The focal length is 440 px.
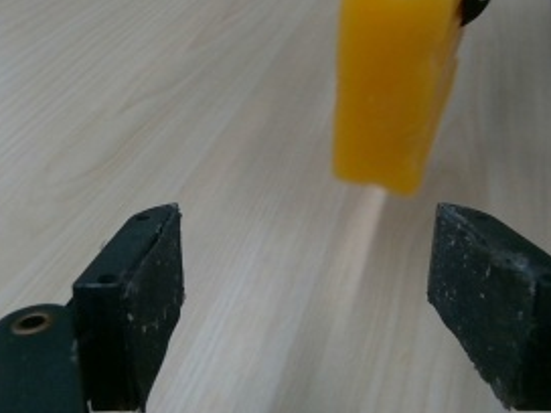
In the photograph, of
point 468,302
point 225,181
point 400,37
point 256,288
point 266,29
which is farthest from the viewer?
point 266,29

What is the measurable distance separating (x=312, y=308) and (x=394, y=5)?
4.48 inches

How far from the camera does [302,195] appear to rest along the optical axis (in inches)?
8.76

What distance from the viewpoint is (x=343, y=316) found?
0.175m

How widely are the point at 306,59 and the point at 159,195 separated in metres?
0.163

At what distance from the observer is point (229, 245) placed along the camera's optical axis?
20.1 cm

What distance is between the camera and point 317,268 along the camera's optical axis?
0.628ft

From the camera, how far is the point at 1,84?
0.301m

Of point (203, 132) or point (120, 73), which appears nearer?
point (203, 132)

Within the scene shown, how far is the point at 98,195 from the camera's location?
22.4 cm

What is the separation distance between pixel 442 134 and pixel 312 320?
0.478ft

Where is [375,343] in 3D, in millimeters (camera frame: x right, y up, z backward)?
(38, -52, -167)

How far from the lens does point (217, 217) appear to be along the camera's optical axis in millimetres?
213

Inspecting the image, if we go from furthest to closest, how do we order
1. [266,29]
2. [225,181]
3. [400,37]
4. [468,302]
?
[266,29]
[225,181]
[400,37]
[468,302]

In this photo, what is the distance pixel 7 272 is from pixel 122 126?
110 mm

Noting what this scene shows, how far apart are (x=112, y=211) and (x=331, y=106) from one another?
0.147m

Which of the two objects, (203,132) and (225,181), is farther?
(203,132)

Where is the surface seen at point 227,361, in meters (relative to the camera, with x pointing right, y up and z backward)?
(-0.018, -0.057, -0.162)

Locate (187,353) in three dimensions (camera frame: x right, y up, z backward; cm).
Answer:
(-3.3, -5.5, -16.5)

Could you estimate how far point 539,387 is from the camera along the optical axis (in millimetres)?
71

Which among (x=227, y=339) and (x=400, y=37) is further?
(x=227, y=339)

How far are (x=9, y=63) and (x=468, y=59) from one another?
0.338 meters

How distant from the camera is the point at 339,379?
0.516 feet
